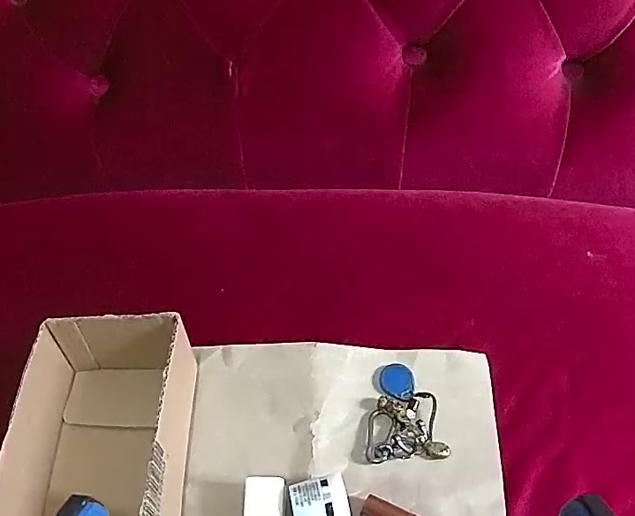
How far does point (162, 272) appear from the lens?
52.2cm

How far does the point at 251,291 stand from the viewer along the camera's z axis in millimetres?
495

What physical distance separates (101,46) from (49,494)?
1.575 feet

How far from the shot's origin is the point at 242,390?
0.416m

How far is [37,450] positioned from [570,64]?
2.052 ft

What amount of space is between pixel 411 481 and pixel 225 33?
0.475 metres

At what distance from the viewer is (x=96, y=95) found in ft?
1.958

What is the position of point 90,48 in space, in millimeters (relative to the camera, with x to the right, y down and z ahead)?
(-264, -255, 569)

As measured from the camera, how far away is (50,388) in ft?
1.260

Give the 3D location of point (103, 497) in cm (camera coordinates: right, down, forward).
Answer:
(-15.9, 17.0, 34.7)

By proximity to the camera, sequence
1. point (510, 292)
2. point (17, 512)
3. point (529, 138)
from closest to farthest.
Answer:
point (17, 512), point (510, 292), point (529, 138)

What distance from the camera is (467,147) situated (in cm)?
58.5

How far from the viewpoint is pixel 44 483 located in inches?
13.89

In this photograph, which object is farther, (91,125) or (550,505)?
(91,125)

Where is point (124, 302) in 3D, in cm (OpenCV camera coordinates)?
(-18.5, 3.9, 49.5)

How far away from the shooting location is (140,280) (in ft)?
1.694

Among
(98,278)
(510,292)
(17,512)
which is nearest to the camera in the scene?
(17,512)

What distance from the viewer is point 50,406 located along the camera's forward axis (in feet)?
1.249

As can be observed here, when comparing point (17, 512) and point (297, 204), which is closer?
point (17, 512)

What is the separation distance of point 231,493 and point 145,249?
28.9 centimetres

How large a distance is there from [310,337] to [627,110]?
0.438 metres

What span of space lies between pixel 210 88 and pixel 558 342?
17.32 inches

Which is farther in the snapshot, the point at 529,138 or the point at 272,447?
the point at 529,138
